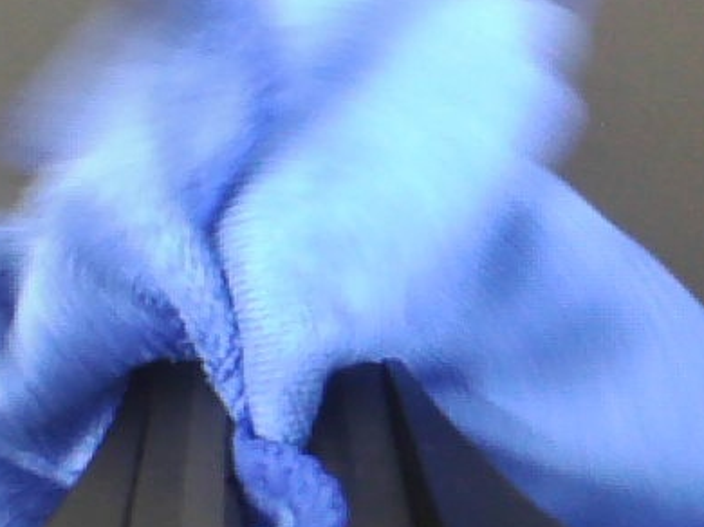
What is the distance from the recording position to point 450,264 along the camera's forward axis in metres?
0.134

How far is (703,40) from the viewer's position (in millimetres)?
184

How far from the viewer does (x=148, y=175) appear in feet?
0.404

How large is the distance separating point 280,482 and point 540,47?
151 mm

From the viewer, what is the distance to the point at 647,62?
181 mm

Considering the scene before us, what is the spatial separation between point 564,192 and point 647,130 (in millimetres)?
21

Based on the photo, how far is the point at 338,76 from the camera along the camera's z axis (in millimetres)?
146

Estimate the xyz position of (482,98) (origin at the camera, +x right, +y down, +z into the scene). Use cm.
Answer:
(2.5, -3.1, 17.0)

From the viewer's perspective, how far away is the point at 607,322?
0.158 meters

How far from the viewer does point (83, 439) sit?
0.120 m

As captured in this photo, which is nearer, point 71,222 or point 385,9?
point 71,222

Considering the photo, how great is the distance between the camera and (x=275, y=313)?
10.8 centimetres

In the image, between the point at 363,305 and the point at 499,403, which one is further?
the point at 499,403

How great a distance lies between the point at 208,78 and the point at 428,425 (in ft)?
0.233

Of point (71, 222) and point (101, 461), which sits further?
point (71, 222)

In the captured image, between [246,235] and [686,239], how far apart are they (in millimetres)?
91

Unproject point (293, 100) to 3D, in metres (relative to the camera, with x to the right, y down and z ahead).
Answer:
(-0.009, -0.026, 0.138)

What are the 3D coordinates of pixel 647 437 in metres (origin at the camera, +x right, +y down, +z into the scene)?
(0.046, 0.027, 0.151)

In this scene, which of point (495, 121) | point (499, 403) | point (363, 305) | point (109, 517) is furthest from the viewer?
point (495, 121)

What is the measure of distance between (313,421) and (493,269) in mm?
51

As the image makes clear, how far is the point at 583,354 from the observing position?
0.150 m

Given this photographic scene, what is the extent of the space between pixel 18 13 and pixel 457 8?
9.1cm

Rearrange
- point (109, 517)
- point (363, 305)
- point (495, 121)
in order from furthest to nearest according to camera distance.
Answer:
point (495, 121)
point (363, 305)
point (109, 517)
